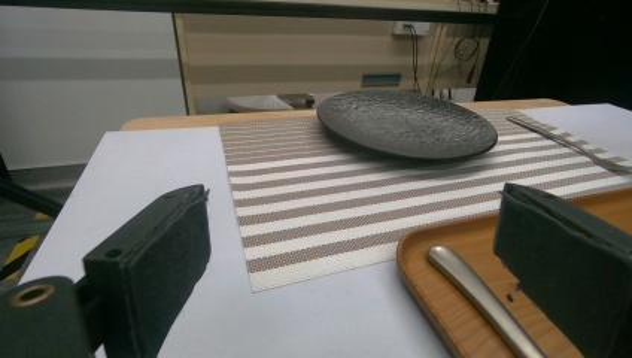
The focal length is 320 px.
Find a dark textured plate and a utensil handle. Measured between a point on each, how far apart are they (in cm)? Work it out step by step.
Dark textured plate: at (409, 124), depth ~ 40.3 cm
Utensil handle: at (449, 263), depth ~ 20.3 cm
Gap across the image ~ 12.5 cm
Depth gap = 40.3 - 20.3 = 20.0 cm
Straight-line distance = sqrt(gap across the image**2 + depth gap**2) = sqrt(12.5**2 + 20.0**2) = 23.6 cm
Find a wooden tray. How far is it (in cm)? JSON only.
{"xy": [468, 334], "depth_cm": 16.7}
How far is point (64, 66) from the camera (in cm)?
112.4
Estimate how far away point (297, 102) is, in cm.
215.7
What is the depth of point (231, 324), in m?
0.167
